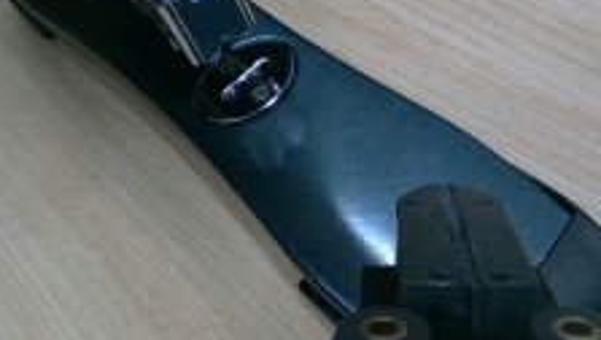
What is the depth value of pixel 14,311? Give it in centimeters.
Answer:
~15.6 centimeters
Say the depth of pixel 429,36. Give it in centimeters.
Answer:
~16.6 centimeters
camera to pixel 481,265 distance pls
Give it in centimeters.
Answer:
~7.3 centimeters
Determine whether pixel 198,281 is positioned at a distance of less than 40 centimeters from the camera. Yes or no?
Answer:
Yes
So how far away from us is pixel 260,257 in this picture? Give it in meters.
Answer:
~0.144 meters
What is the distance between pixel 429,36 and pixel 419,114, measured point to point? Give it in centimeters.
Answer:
~4.0 centimeters
